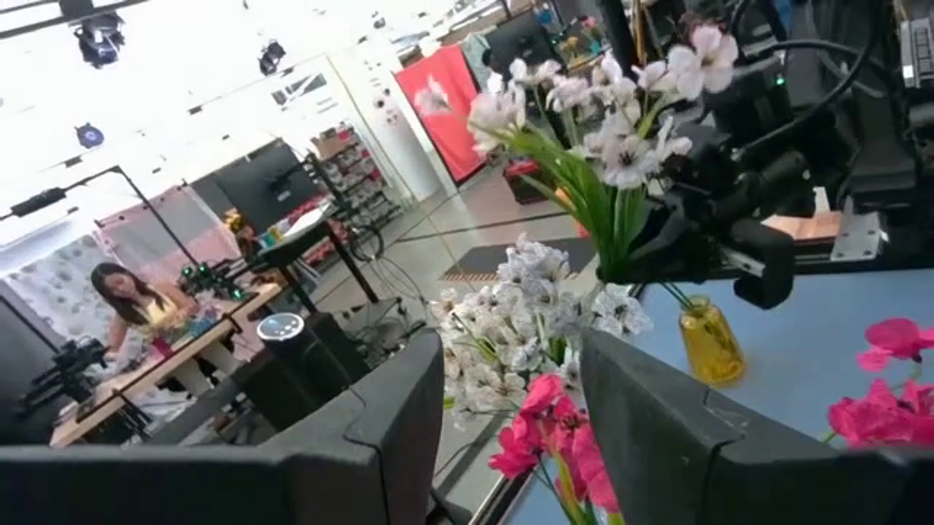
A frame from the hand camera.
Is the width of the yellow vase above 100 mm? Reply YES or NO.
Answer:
NO.
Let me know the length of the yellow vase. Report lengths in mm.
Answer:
Around 111 mm.
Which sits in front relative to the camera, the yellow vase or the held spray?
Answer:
The held spray.
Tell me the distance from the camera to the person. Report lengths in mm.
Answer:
Around 2600 mm.
